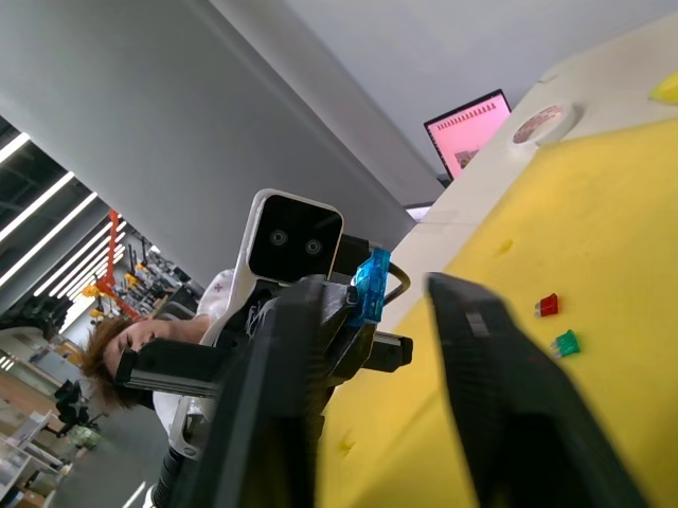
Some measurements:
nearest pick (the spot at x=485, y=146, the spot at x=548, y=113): spot at x=548, y=113
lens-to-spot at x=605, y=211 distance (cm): 37.5
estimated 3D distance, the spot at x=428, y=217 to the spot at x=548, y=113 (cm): 25.0
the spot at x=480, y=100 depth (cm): 108.2
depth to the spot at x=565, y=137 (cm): 59.2
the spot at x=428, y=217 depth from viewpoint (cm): 72.9
